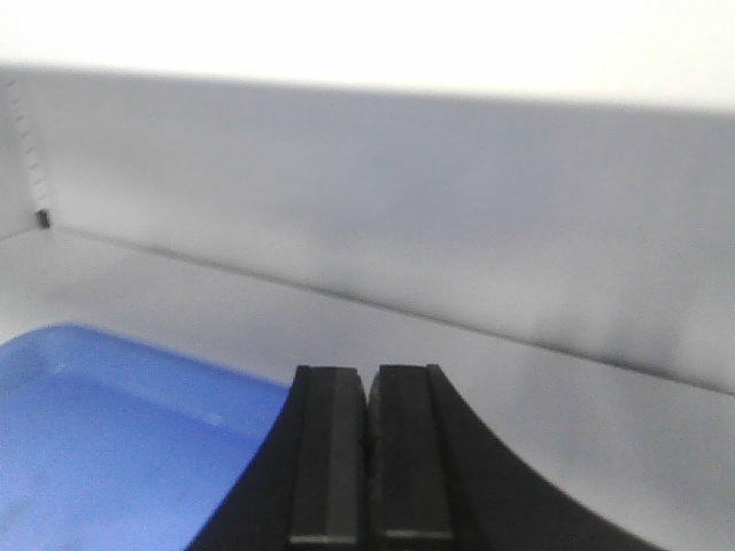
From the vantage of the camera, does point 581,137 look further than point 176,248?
No

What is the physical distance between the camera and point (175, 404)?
41.6cm

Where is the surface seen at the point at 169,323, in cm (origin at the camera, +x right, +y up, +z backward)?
(-18.2, -6.1, -53.0)

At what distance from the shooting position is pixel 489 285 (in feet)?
1.619

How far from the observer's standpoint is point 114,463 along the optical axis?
1.194ft

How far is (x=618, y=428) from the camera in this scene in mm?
403

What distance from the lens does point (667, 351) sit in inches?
17.45

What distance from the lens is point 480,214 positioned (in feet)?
1.549

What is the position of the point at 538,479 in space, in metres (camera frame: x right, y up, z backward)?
(0.023, -0.030, -0.077)

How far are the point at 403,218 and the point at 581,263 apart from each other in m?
0.154

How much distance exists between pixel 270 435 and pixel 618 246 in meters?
0.397

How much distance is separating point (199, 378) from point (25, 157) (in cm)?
45.1

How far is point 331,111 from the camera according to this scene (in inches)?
19.68

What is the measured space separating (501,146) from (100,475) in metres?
0.360

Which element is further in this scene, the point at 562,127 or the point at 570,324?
the point at 570,324

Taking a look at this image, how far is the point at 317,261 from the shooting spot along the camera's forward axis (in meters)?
0.572

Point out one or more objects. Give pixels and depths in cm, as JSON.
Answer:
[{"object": "tray", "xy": [128, 367], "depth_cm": 43.4}]
